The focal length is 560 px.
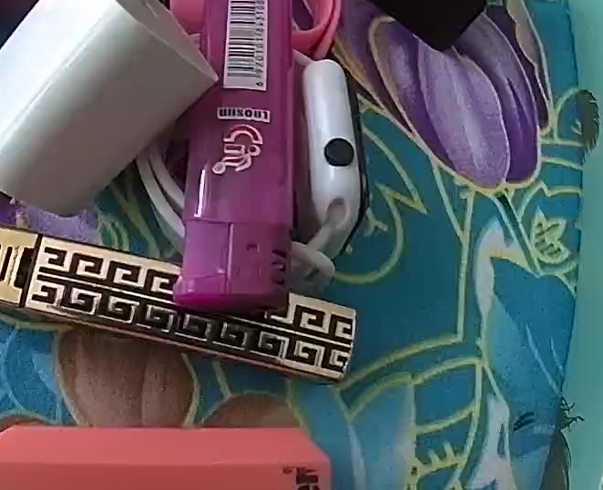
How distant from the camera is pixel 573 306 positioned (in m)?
0.147

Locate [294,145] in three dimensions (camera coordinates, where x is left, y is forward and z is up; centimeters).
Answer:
(0.1, 10.6, 1.9)

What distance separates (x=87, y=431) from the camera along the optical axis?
9.6cm

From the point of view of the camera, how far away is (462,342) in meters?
0.134

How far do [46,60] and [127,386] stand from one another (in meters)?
0.069

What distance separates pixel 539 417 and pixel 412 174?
0.071 metres

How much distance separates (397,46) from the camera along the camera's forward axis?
15.9 cm

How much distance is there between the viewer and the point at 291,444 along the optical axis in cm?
10.2

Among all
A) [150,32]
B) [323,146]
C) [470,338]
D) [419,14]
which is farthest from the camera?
[419,14]

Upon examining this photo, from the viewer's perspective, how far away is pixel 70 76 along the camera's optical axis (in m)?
0.087

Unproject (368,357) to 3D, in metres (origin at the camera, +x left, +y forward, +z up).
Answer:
(-0.016, 0.127, -0.025)

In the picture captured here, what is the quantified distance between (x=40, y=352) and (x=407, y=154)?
0.104m

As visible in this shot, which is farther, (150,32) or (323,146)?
(323,146)

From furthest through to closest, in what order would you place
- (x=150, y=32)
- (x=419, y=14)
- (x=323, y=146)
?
1. (x=419, y=14)
2. (x=323, y=146)
3. (x=150, y=32)

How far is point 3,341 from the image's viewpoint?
10.7 centimetres

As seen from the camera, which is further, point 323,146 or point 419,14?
point 419,14

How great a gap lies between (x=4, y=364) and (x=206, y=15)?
89 mm

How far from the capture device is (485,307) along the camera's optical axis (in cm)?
13.9

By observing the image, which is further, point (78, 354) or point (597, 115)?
point (597, 115)

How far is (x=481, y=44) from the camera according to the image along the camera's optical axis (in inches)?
6.65

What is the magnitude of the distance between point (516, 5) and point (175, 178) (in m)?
0.148

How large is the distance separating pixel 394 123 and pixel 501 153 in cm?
3.4

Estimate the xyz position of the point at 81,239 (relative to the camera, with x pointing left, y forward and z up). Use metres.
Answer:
(0.049, 0.118, 0.002)
